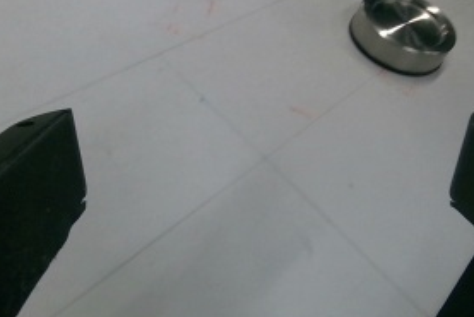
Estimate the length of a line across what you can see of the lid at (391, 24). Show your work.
Actual size ~ 6.6 cm
Edge pixels: (360, 6), (444, 56)
Size in pixels = sqrt((444 - 360)**2 + (56 - 6)**2) = 98 px
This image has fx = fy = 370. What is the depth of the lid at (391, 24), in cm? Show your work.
Depth = focal length * actual size / size in pixels = 370 * 6.6 / 98 = 24.9 cm
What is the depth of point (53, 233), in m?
0.075
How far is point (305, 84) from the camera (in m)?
0.233
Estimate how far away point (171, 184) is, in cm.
17.6
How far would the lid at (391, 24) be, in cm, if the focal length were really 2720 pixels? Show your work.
Depth = focal length * actual size / size in pixels = 2720 * 6.6 / 98 = 183.2 cm
